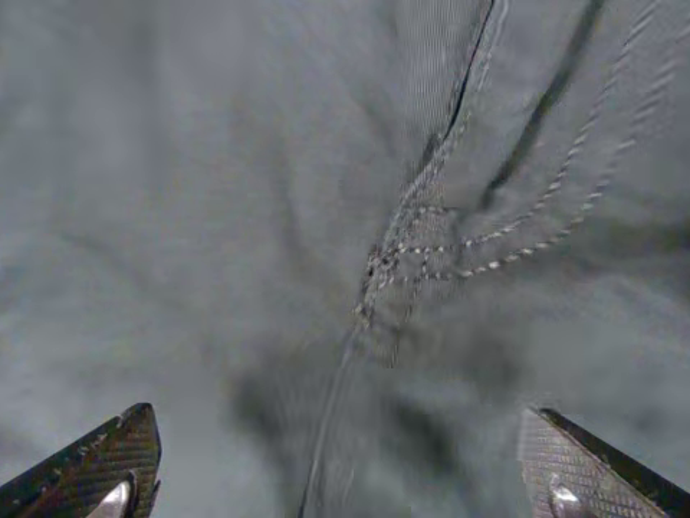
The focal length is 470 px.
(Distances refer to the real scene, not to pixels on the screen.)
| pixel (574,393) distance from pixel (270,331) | 80 mm |
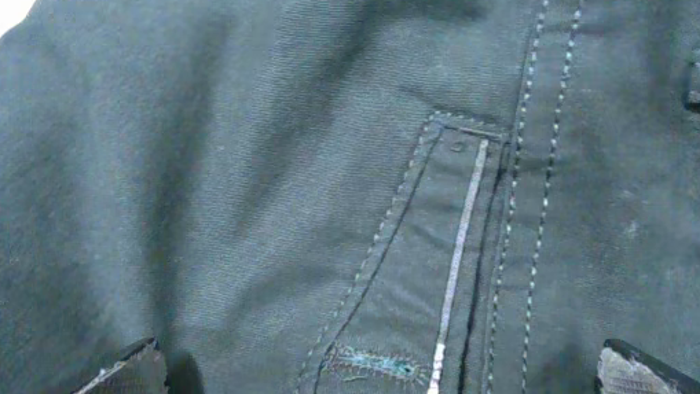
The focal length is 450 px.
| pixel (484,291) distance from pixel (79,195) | 112 mm |
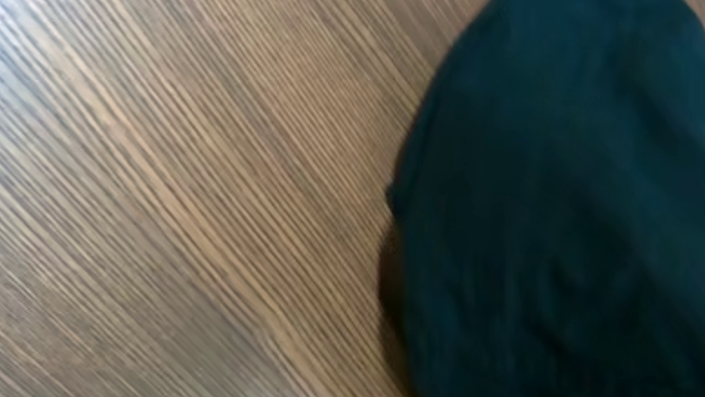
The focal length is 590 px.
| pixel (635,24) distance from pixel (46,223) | 278 mm |
